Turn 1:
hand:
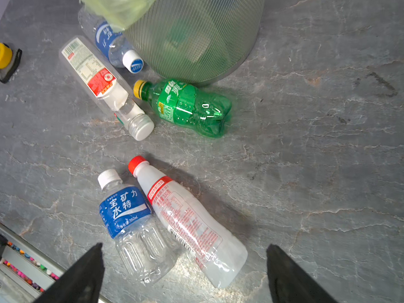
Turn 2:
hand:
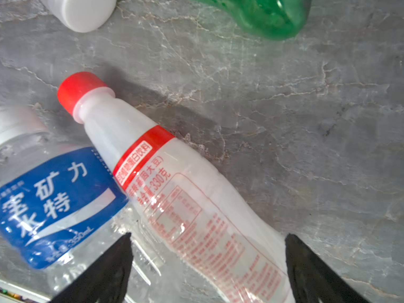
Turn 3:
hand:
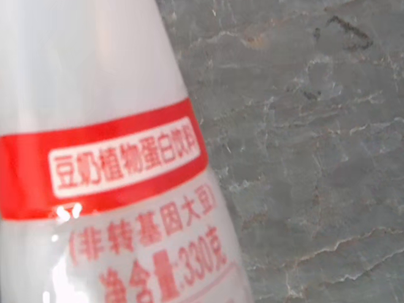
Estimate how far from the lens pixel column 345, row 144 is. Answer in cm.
36.3
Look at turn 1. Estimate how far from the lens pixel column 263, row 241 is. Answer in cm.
27.2
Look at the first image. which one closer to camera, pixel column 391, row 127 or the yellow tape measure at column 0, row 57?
pixel column 391, row 127
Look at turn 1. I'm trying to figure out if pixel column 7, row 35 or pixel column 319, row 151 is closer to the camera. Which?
pixel column 319, row 151
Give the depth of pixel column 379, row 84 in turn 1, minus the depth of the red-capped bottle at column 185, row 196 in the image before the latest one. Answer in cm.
19.0
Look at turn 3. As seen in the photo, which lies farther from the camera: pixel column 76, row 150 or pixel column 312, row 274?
pixel column 312, row 274
